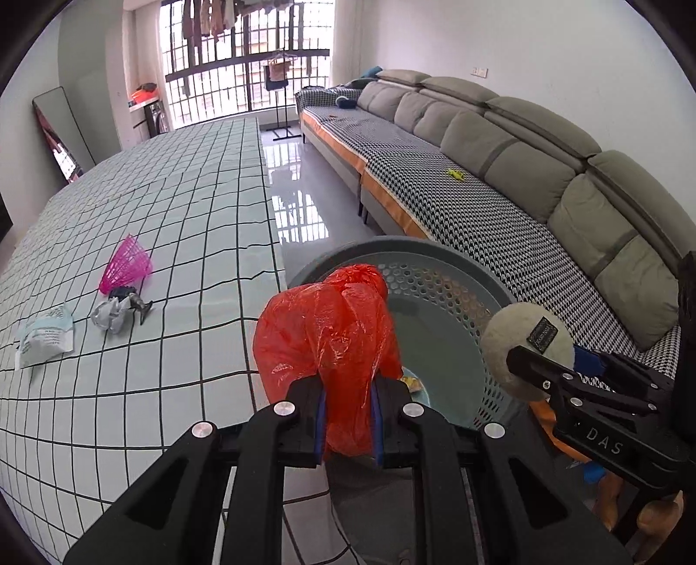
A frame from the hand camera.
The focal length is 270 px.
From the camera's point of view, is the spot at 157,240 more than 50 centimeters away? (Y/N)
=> N
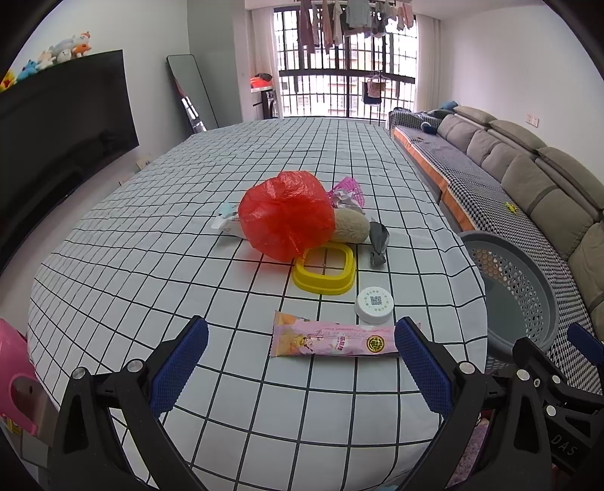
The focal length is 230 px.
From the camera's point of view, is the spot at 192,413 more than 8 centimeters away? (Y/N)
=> Y
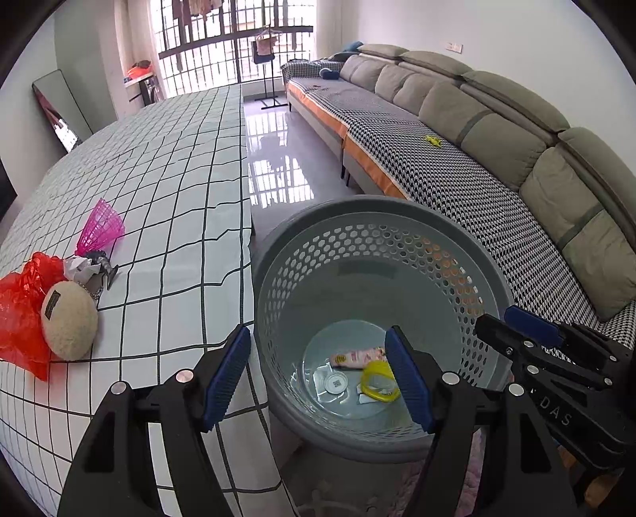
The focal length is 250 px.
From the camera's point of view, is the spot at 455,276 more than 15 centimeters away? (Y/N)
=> Y
